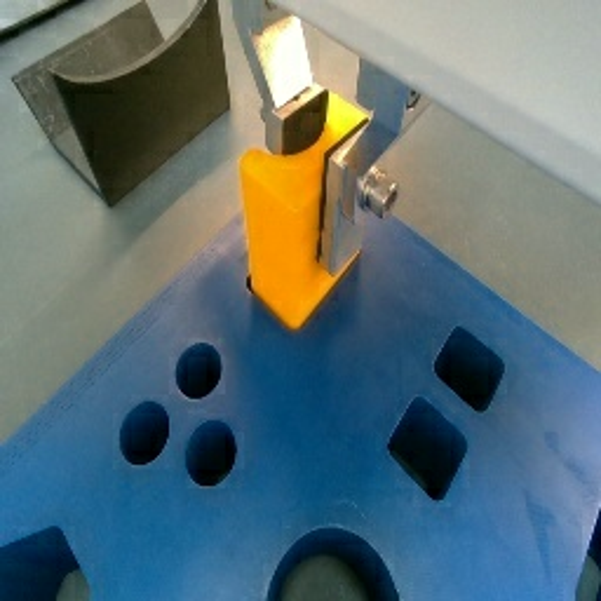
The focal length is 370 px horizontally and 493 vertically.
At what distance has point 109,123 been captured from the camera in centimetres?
23.1

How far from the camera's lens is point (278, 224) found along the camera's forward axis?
130 millimetres

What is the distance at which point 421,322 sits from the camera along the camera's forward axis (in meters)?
0.157

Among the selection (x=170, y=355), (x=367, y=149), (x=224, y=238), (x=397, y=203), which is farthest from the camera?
(x=397, y=203)

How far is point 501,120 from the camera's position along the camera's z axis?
6.5 cm

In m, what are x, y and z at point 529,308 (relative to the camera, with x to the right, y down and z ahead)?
(0.142, 0.003, 0.220)

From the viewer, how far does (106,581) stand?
0.115 meters

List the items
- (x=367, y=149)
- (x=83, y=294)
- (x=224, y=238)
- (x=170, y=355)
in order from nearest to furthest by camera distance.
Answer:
1. (x=367, y=149)
2. (x=170, y=355)
3. (x=224, y=238)
4. (x=83, y=294)

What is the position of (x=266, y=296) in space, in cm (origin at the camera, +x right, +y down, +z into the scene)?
(-1.2, -0.2, 15.8)

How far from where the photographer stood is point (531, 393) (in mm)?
142

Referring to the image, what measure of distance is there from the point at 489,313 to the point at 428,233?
0.313 ft

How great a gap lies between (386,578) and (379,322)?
72 mm

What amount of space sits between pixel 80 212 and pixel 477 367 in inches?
10.13

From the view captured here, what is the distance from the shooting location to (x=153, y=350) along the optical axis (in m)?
0.151

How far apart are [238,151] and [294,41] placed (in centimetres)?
16.6

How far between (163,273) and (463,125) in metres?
0.248

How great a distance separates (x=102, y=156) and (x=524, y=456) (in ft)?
0.848

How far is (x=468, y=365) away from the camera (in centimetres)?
16.2

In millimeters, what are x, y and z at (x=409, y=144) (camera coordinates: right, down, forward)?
(91, -93, 285)

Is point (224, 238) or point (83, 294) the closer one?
point (224, 238)

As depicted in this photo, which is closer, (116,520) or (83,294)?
(116,520)

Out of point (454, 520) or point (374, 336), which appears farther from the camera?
point (374, 336)

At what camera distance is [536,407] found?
0.459ft
